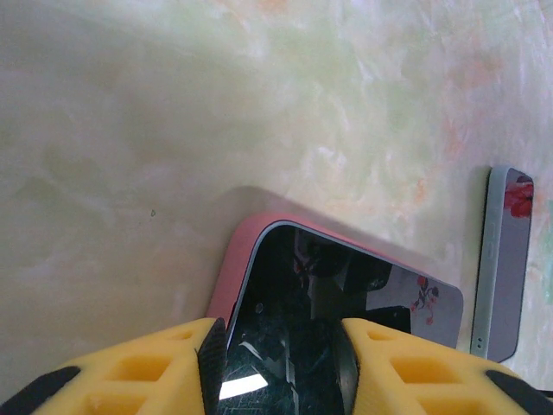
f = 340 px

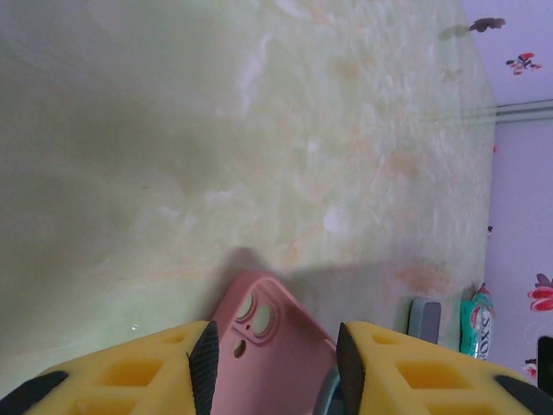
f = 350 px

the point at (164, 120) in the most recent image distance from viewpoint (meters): 0.120
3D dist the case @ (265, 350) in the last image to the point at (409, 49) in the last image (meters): 0.275
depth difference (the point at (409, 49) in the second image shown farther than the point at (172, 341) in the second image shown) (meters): 0.227
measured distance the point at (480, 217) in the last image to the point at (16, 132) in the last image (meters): 0.704
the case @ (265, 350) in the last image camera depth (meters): 0.165
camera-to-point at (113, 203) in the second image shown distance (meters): 0.108
